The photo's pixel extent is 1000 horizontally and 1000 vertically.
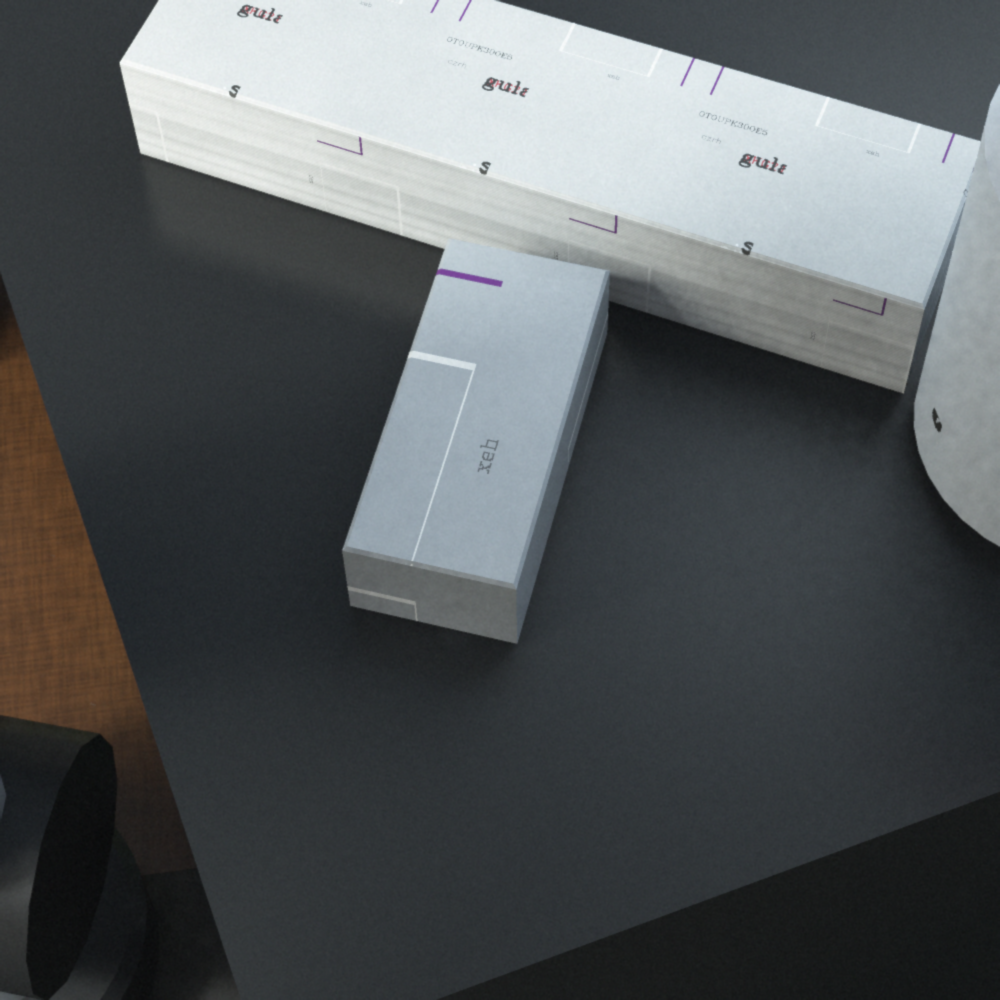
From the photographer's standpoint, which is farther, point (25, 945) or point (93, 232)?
point (25, 945)

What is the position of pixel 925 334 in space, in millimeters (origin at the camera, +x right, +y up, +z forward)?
(98, 38, 534)

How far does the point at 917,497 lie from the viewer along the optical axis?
1.683 feet

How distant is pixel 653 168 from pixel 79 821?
250 mm

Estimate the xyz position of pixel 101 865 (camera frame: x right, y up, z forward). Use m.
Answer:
(-0.115, -0.105, 0.667)

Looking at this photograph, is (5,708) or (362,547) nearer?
(362,547)

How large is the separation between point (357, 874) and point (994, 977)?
21.1 centimetres

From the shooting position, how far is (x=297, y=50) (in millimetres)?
537

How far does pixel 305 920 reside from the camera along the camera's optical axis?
0.465 metres

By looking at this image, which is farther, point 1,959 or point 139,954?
point 139,954

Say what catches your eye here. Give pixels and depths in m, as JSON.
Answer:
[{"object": "box", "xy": [478, 441], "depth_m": 0.492}]

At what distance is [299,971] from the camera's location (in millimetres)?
460

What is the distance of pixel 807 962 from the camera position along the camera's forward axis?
20.80 inches

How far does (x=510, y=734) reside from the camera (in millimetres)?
485

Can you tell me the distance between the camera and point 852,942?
0.528 m

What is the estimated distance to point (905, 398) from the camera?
52.6cm

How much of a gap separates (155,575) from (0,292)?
38.3cm

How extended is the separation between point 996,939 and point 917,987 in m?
0.025
